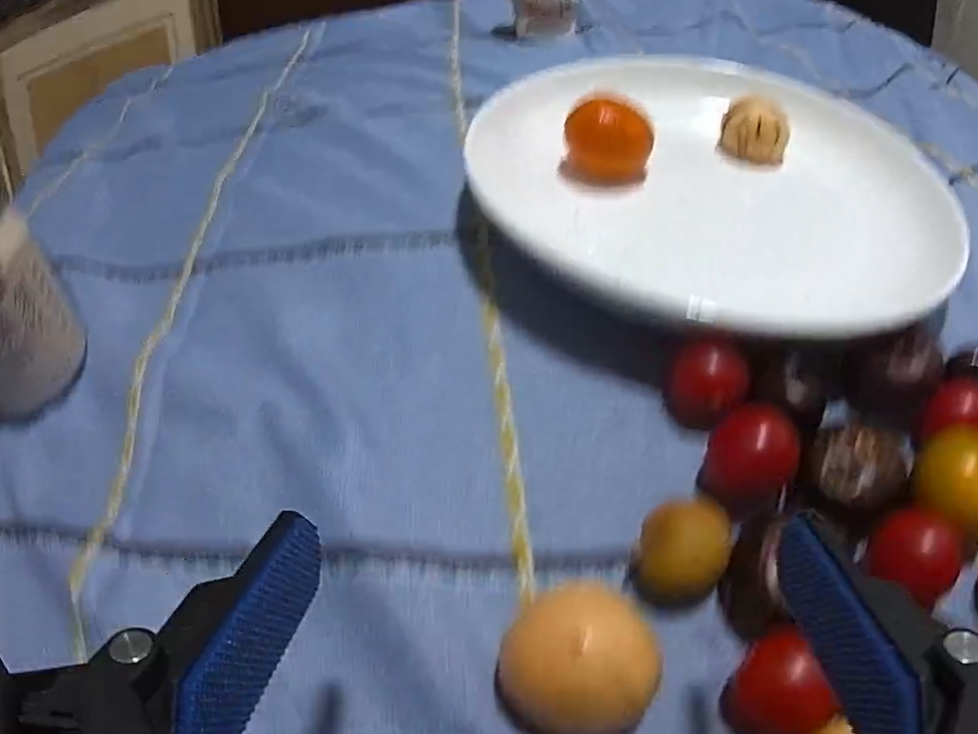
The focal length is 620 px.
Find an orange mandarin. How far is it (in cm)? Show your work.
Pixel: (607, 140)
Edges: (564, 138), (652, 145)
Span in the image = √((652 - 564)² + (145 - 138)²) = 88 px
Actual span ≈ 4.4 cm
Depth = focal length × actual span / span in the image = 620 × 4.4 / 88 = 31.0 cm
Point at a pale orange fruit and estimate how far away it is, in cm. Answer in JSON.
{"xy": [579, 665], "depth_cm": 13.0}
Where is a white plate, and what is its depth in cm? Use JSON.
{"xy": [818, 276], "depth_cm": 26.3}
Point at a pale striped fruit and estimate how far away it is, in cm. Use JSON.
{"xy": [755, 130], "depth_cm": 31.5}
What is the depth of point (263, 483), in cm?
19.5
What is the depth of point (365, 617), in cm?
16.4
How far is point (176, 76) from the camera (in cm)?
50.3
